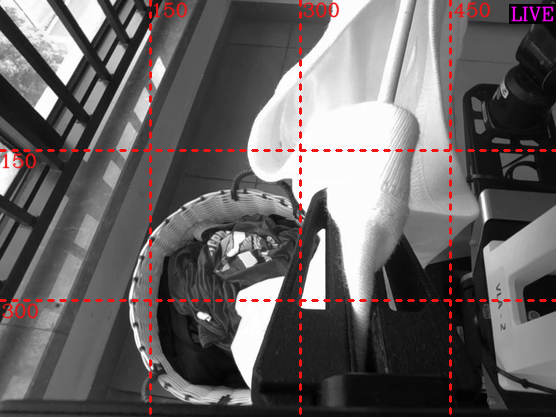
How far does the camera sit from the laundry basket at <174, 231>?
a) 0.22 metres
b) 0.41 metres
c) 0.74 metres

c

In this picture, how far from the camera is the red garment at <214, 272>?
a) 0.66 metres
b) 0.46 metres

a

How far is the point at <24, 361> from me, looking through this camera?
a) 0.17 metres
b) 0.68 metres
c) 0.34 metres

b

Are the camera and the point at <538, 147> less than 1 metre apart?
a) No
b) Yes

b

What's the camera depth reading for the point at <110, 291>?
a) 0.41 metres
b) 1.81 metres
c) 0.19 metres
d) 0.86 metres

d

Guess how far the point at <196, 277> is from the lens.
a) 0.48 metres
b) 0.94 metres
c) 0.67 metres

c

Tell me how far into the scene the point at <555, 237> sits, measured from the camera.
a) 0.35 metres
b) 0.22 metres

a

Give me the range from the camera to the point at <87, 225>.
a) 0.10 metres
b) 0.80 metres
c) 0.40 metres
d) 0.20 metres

b

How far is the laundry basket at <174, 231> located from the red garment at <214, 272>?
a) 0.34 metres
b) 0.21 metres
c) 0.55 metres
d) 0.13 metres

d

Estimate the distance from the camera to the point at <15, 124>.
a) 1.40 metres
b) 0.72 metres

b

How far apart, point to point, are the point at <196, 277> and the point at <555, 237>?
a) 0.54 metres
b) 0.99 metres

a

